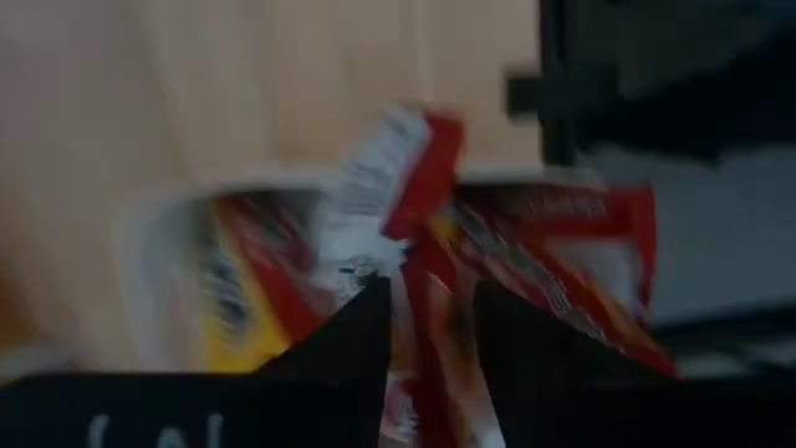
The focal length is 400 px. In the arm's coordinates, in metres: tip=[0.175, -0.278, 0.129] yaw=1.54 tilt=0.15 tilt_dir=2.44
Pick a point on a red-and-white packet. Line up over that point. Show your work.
Red-and-white packet: at (418, 173)
Where the gripper would land: (427, 274)
Error right in the image ~ 0.000 m
Error up in the image ~ 0.029 m
Image right, in the arm's axes = (cos(yaw), sin(yaw)) = (cos(1.54), sin(1.54)) = (0.031, 1.000)
Image up, in the arm's axes = (-sin(yaw), cos(yaw)) = (-1.000, 0.031)
Move = error right * image right + error up * image up = 0.000 * (0.031, 1.000) + 0.029 * (-1.000, 0.031) = (-0.029, 0.001) m
Target = tip + move = (0.175, -0.278) + (-0.029, 0.001) = (0.146, -0.277) m
Length of the move = sqrt((-0.029)**2 + 0.001**2) = 0.029 m
Lined up before moving (within 0.02 m)? 0.029 >= 0.02, so no
